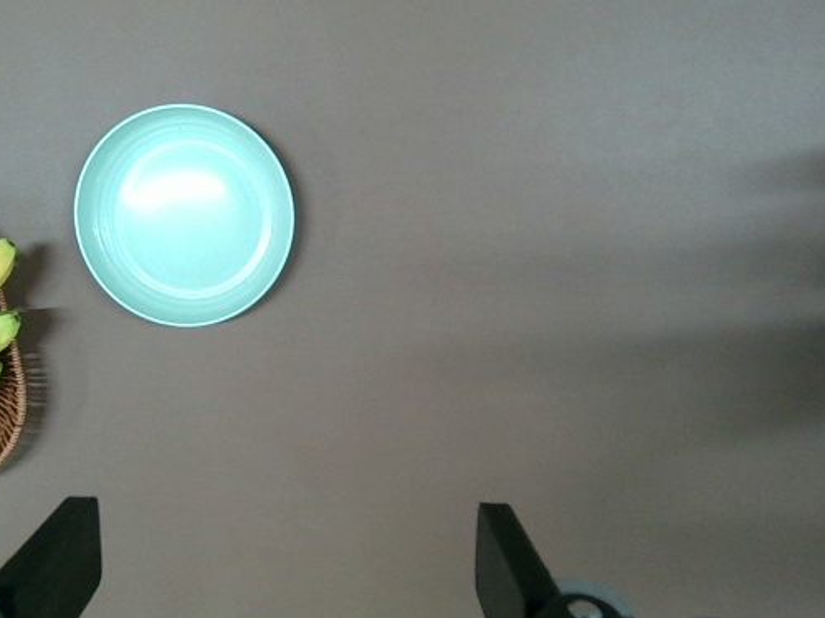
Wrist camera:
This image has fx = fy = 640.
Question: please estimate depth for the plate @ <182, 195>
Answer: 587 millimetres

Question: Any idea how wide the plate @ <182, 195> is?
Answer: 196 millimetres

